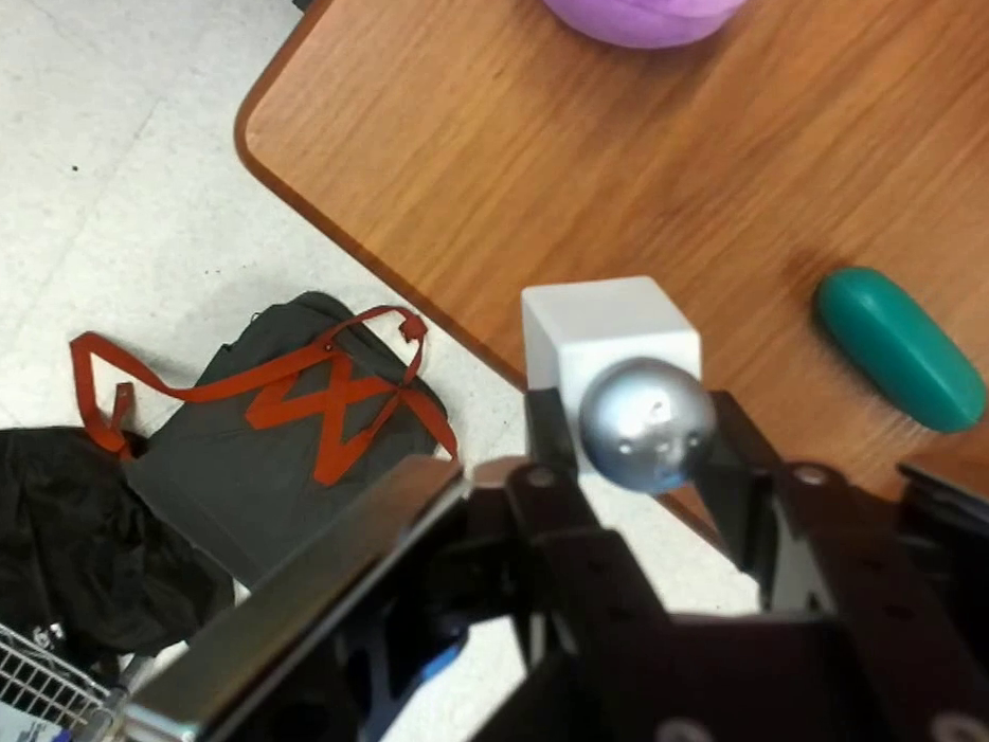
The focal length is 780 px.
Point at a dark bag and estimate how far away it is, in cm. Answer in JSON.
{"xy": [249, 473], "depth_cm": 94.3}
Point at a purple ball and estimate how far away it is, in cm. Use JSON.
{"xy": [634, 13], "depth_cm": 19.5}
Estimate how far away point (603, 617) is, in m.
0.088
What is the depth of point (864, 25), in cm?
23.9
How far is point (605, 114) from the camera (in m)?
0.245
